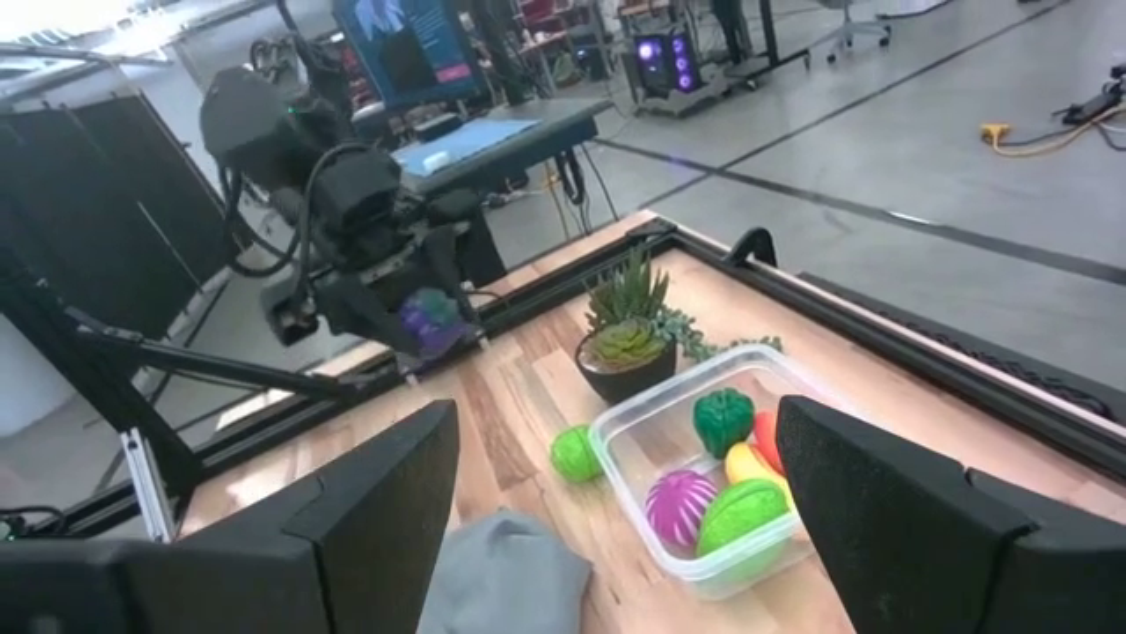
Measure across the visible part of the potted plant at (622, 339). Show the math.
True span ≈ 10.8 cm
Opposite edges: (580, 369), (668, 307)
Apparent span = sqrt((668 - 580)^2 + (369 - 307)^2) = 108 px
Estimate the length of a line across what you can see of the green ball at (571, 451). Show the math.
True span ≈ 4.5 cm
Opposite edges: (565, 432), (582, 482)
Apparent span = sqrt((582 - 565)^2 + (482 - 432)^2) = 53 px
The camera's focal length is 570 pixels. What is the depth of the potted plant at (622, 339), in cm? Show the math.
Distance = focal length * true span / apparent span = 570 * 10.8 / 108 = 57.0 cm
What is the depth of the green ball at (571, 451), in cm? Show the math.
Distance = focal length * true span / apparent span = 570 * 4.5 / 53 = 48.4 cm
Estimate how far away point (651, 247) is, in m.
0.833
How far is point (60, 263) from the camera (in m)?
3.327
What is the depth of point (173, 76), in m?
4.207
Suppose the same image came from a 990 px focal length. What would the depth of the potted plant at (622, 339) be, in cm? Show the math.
Distance = focal length * true span / apparent span = 990 * 10.8 / 108 = 99.0 cm
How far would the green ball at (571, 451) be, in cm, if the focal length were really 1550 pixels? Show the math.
Distance = focal length * true span / apparent span = 1550 * 4.5 / 53 = 131.6 cm
